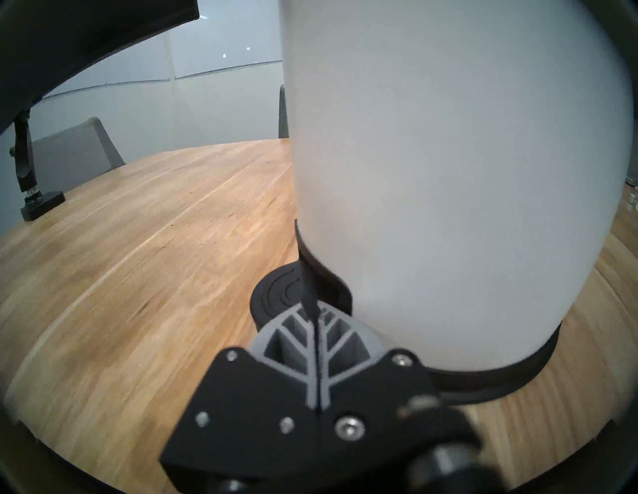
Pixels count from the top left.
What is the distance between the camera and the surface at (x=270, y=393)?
Approximately 2.4 inches
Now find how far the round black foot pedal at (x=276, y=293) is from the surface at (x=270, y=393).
Approximately 3.4 inches
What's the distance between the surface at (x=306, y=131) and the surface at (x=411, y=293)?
Approximately 2.9 inches
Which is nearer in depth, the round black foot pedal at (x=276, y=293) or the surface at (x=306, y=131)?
The surface at (x=306, y=131)
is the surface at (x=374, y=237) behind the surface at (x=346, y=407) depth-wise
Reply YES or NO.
YES
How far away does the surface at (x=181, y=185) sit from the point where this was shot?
Approximately 15.8 inches
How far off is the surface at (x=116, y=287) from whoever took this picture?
Approximately 6.9 inches
